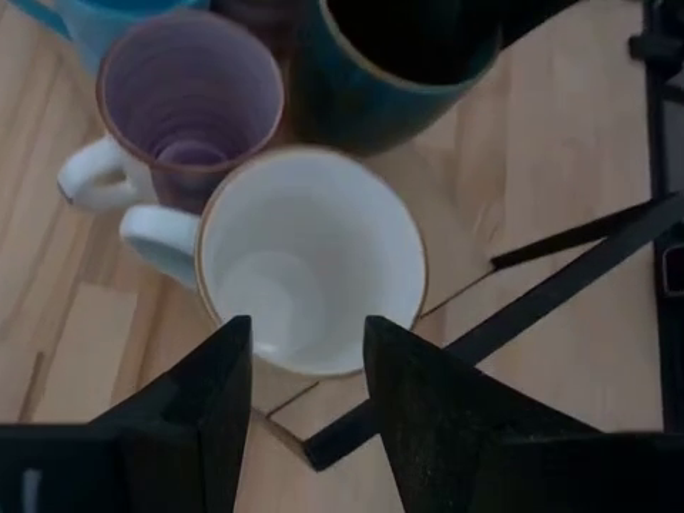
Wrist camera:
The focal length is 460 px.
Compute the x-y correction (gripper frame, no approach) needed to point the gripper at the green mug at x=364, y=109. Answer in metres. The alignment correction needed for the green mug at x=364, y=109 in the end effector's frame is 0.037 m right and 0.048 m up.
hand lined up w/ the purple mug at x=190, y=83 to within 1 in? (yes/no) No
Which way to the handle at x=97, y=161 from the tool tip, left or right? My answer: left.
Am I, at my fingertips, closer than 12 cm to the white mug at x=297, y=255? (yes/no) No
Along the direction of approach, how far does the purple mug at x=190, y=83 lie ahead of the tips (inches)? Around 7.0 in forward.
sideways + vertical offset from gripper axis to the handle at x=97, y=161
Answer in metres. The alignment correction needed for the handle at x=97, y=161 in the gripper's own frame is 0.092 m left and 0.026 m up.
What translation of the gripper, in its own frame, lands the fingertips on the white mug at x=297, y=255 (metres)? Go 0.004 m right, 0.040 m down and 0.177 m forward.
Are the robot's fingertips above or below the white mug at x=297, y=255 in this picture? In the picture, the robot's fingertips are below the white mug at x=297, y=255.
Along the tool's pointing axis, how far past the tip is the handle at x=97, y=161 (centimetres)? 11.8 cm.
